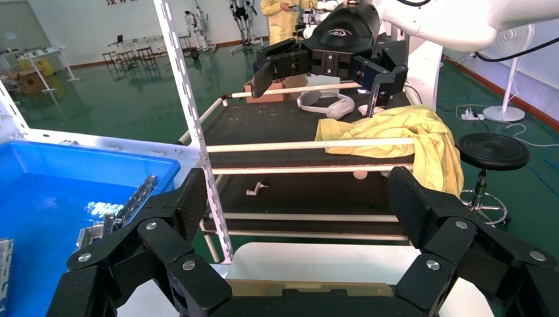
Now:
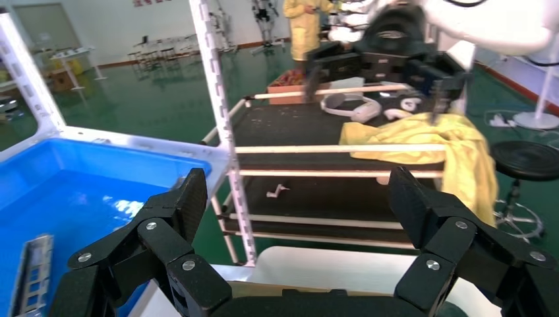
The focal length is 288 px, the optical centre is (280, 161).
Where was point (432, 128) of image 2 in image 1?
[401, 122]
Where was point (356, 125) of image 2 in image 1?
[331, 121]
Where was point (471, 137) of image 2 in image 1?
[438, 130]
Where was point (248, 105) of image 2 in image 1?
[225, 104]
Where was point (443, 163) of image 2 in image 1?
[412, 156]
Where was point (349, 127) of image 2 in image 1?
[324, 123]
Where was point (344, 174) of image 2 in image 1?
[319, 169]
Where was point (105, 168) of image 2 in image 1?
[71, 169]
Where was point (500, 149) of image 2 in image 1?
[468, 141]
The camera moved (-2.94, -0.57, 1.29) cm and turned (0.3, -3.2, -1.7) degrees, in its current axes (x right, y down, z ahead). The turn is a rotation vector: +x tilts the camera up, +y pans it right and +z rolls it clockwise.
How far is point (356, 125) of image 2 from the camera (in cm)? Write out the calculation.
In image 1: (331, 121)
Lens distortion: small
With the camera's turn undone = (331, 121) rotated by (-0.3, 3.2, 1.7) degrees = (349, 124)
Disparity in x = 349 − 356 = -7 px, too small to triangulate
Depth ≈ 122.4 cm
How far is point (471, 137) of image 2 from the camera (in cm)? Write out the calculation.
In image 1: (438, 130)
Lens distortion: small
With the camera's turn undone = (438, 130) rotated by (-0.3, 3.2, 1.7) degrees = (460, 136)
Disparity in x = 460 − 471 = -11 px
Pixels from centre = 460 − 280 = 180 px
Depth = (focal length × move right − pixels from centre × move ahead) / disparity = (288 × (-2.94) − 180 × 1.29) / (-11) = (-846.72 − 232.2) / (-11) = -1078.92 / (-11) = 98.1 cm
